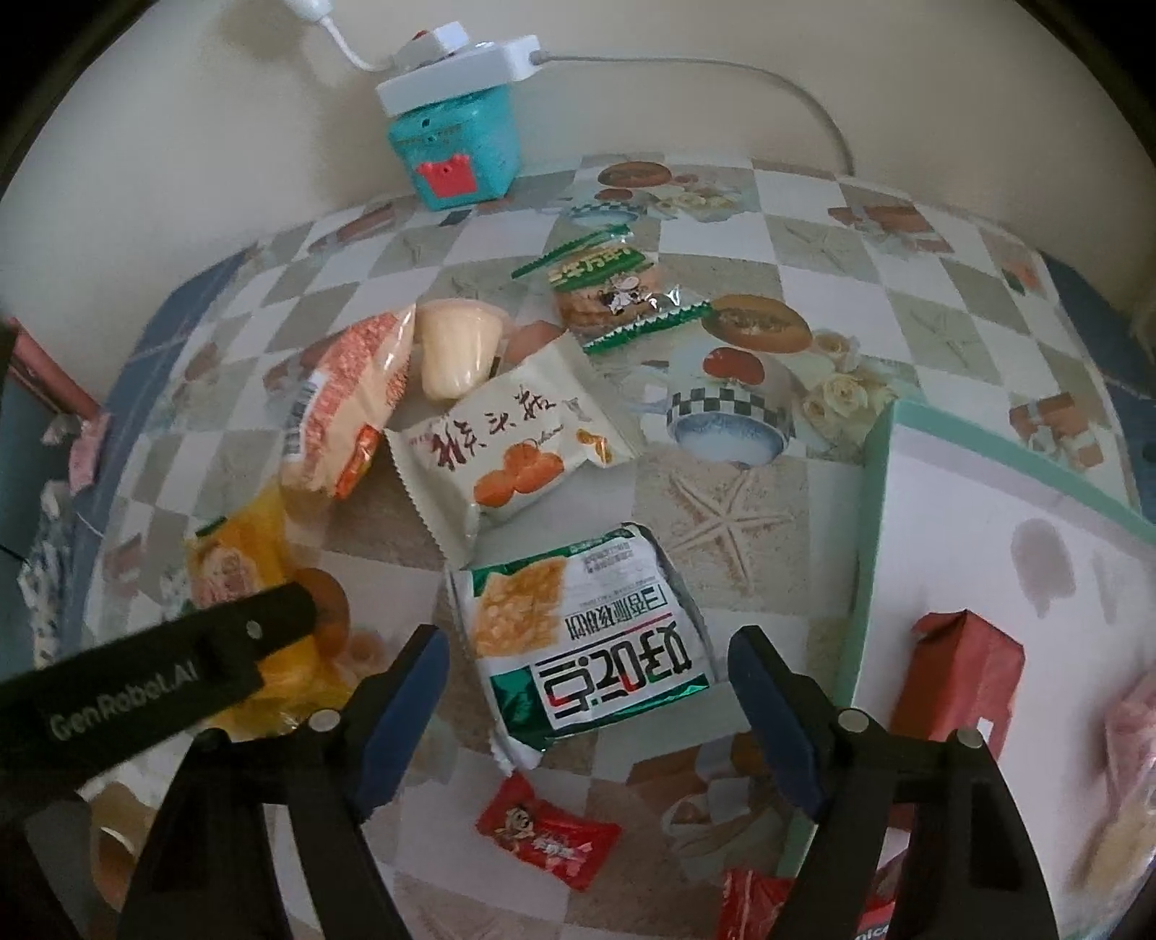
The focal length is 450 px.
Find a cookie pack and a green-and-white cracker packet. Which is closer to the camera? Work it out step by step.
Cookie pack: at (606, 290), depth ≈ 17.6 cm
Green-and-white cracker packet: at (584, 628), depth ≈ 12.0 cm
Compare the depths: 12.0 < 17.6
Closer to the camera: green-and-white cracker packet
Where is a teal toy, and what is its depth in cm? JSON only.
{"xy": [451, 144], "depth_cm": 21.4}
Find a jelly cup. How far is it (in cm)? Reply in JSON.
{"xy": [456, 354], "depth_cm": 16.8}
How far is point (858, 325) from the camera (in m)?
0.180
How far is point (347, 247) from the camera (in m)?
0.280
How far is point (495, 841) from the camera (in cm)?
10.9
